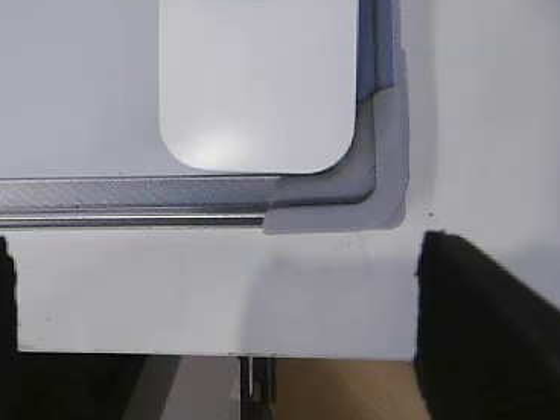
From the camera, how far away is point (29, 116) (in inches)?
10.34

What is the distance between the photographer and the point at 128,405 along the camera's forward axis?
11.33 inches

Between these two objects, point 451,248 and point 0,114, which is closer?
point 451,248

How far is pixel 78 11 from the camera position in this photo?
257 mm

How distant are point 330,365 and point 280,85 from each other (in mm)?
113

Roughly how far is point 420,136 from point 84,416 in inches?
6.36

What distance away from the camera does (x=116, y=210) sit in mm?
256

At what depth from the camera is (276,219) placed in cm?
25.4

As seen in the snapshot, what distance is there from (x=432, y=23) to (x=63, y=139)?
0.14 meters

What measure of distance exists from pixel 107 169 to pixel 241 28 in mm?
75

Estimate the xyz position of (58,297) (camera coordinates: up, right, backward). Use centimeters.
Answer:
(-3.2, -8.2, -27.6)

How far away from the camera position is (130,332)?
0.910 ft

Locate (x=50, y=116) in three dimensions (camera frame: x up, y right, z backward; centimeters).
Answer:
(3.3, -8.3, -26.3)

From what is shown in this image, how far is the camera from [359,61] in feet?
0.82

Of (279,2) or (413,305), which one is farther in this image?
(413,305)

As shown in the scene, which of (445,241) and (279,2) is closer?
(445,241)

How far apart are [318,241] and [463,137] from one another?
62 mm

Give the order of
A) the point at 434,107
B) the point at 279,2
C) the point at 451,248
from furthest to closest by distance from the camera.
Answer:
the point at 434,107
the point at 279,2
the point at 451,248

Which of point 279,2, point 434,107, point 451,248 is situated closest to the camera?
point 451,248

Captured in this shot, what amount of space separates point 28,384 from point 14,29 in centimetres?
13.1

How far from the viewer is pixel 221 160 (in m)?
0.23

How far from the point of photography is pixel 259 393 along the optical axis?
0.29 metres

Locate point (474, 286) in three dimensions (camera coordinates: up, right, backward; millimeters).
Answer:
(-10, 25, -101)
